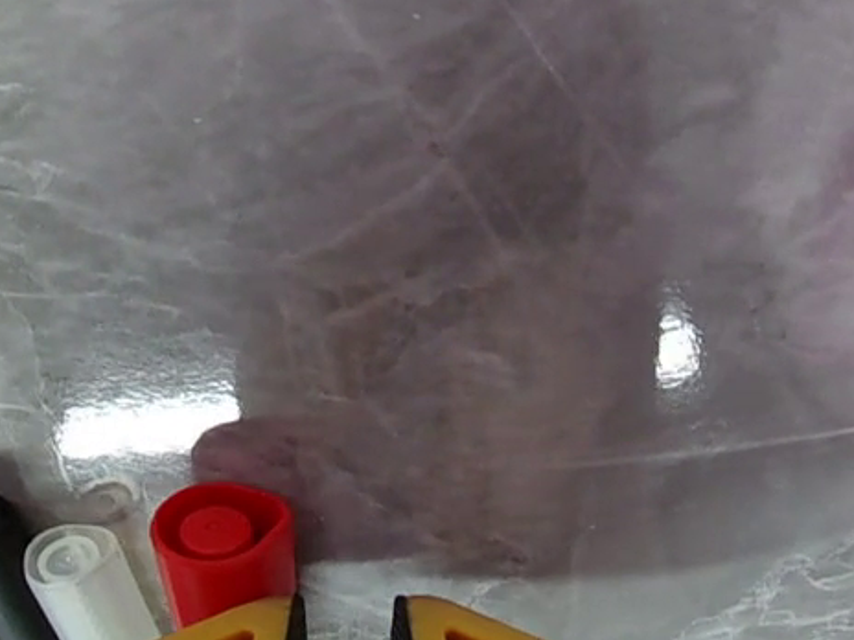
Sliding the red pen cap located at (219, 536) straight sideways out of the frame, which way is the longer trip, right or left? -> Right.
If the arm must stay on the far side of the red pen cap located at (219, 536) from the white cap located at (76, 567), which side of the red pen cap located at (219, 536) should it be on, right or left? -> Right.
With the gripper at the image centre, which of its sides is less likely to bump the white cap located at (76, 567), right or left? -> Right.
